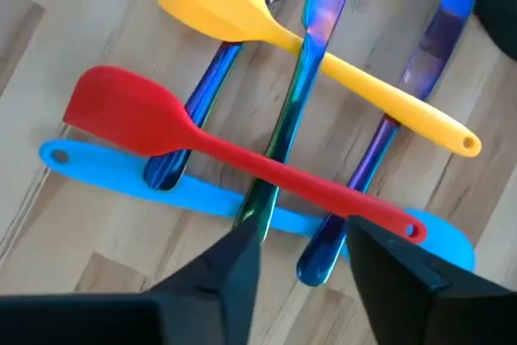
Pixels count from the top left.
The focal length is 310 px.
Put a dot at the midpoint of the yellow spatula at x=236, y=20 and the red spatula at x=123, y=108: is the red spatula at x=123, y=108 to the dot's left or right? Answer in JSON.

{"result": "left"}

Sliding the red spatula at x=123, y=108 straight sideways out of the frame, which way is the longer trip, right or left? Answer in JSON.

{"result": "right"}

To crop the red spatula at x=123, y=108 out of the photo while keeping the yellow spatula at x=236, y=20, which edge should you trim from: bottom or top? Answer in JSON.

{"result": "bottom"}

